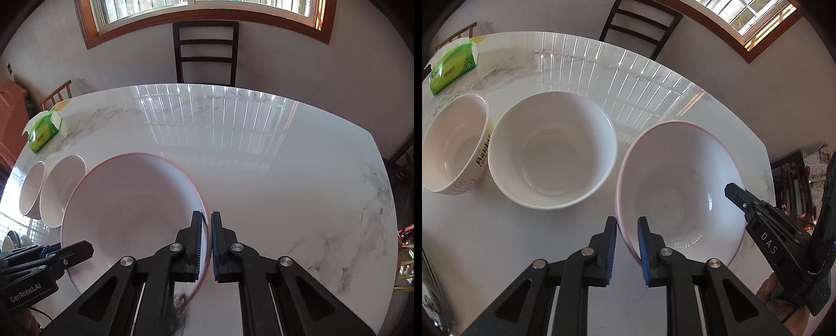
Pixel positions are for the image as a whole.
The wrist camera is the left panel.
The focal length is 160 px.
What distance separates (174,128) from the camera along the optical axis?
274 mm

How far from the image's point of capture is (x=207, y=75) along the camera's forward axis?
0.820 m

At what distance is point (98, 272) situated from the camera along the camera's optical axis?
111 millimetres

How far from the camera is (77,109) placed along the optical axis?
369 millimetres

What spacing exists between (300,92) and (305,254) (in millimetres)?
980

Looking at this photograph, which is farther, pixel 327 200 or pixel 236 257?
pixel 327 200

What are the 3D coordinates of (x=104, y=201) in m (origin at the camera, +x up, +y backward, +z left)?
(-0.029, -0.149, 0.112)

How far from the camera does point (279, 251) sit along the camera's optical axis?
164mm

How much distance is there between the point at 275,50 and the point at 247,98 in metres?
0.632

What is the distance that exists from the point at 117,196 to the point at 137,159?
50mm

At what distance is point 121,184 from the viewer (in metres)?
0.153

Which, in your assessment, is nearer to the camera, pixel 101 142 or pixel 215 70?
pixel 101 142

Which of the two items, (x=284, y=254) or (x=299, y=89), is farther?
(x=299, y=89)

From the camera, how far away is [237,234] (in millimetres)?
180

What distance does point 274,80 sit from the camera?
2.473 feet

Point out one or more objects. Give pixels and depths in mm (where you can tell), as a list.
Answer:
- white marble table [285, 193]: 202 mm
- green tissue pack [44, 132]
- dark wooden chair [206, 54]: 700 mm
- plain white bowl [61, 191]

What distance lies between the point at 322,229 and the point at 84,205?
29.8cm

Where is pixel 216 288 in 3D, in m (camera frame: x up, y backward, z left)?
(-0.128, -0.147, -0.012)
